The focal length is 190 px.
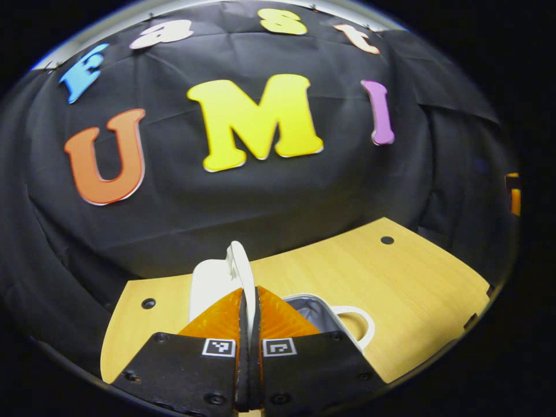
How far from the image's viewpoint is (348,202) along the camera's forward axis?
1.944ft

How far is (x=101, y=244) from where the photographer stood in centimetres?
38.3

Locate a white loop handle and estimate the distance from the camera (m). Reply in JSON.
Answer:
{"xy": [363, 325], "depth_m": 0.294}

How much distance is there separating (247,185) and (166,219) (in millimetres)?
253

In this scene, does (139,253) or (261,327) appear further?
(139,253)

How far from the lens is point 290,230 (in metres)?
0.56

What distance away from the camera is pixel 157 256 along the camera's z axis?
0.46m

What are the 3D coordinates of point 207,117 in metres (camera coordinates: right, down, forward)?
(-0.172, -0.265, 0.389)

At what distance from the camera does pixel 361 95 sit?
0.47 meters

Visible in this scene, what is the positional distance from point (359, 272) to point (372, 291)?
3.33 inches

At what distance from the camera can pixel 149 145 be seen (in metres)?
0.37

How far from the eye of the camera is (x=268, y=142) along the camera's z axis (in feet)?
1.48

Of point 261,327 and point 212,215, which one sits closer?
point 261,327

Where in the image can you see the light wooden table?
[404, 278]

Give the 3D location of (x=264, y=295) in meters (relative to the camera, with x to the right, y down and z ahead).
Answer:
(-0.008, 0.073, 0.123)

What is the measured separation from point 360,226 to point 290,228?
0.30m

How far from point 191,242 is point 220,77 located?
0.54m

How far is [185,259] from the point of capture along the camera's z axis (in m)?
0.49

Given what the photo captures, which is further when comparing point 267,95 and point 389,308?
point 267,95
